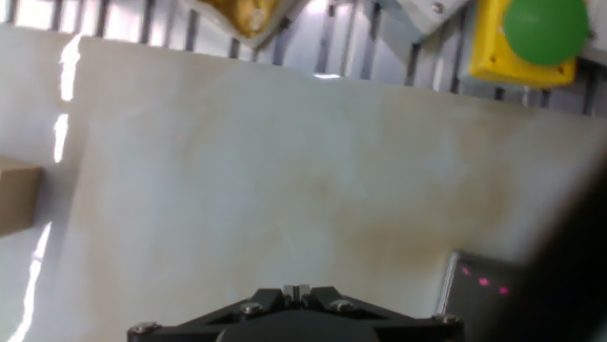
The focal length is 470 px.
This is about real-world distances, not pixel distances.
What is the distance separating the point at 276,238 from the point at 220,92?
0.141 metres

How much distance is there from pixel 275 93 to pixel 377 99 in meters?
0.092

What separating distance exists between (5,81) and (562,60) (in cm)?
45.9

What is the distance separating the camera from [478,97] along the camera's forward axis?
425mm

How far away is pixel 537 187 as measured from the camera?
0.426m

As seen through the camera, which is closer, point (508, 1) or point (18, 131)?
point (508, 1)

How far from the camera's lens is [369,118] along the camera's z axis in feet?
1.392

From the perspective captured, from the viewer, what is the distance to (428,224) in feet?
1.404

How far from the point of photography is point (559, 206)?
0.426 m

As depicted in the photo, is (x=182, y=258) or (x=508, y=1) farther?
(x=182, y=258)

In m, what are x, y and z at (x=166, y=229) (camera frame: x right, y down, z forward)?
(-0.123, 0.053, 0.431)

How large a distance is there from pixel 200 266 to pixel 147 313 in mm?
63

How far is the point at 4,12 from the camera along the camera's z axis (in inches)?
16.72

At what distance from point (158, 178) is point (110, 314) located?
0.130m

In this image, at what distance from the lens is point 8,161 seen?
0.417m

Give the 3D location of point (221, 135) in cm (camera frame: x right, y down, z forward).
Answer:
(-7.4, -3.2, 42.6)

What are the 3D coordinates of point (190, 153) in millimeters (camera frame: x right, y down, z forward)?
(-101, -16, 427)

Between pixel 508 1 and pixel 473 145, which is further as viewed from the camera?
pixel 473 145

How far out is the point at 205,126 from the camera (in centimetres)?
42.6

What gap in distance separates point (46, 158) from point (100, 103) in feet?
0.227

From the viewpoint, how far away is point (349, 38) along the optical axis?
0.424 m
